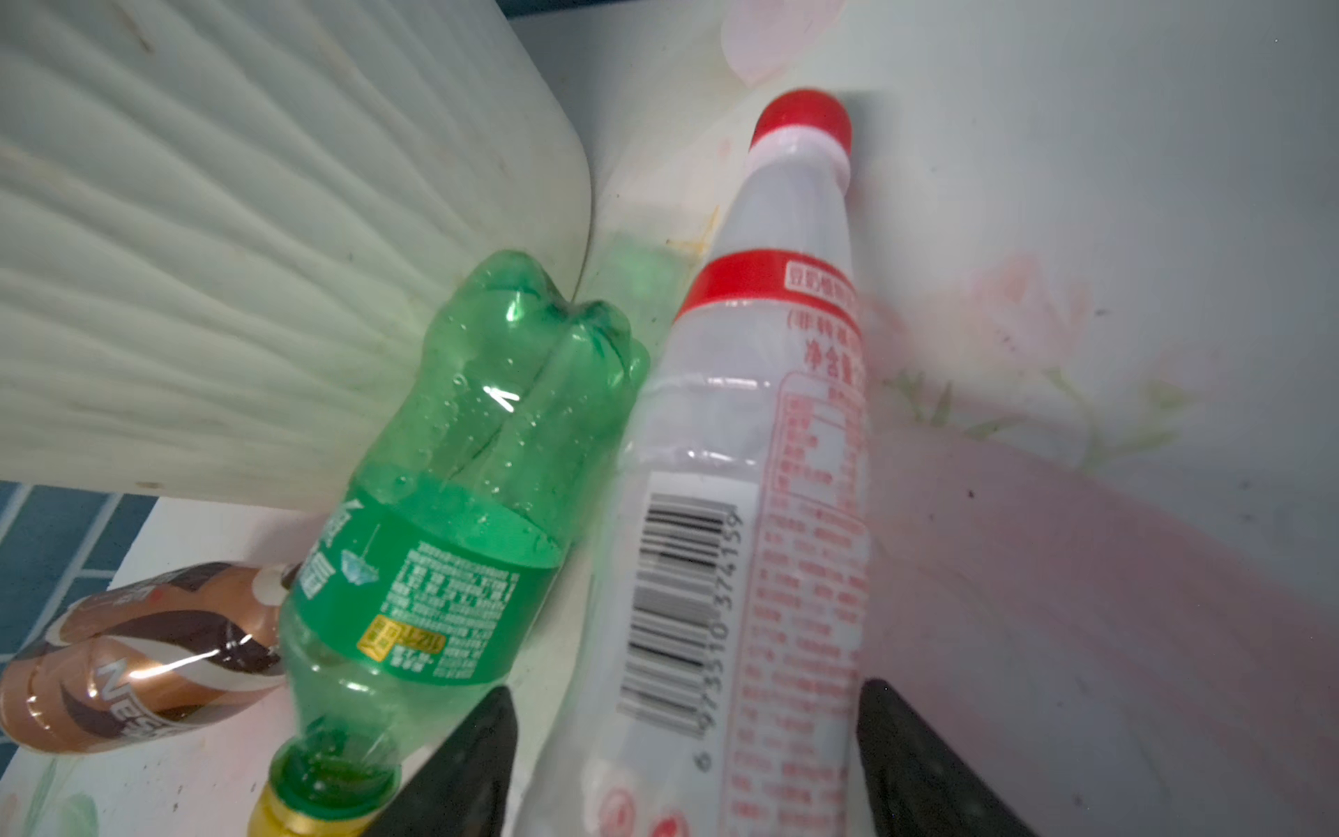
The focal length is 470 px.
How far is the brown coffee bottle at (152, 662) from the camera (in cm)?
16.2
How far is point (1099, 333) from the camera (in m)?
0.110
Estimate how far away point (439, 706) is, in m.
0.119
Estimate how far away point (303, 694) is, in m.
0.115
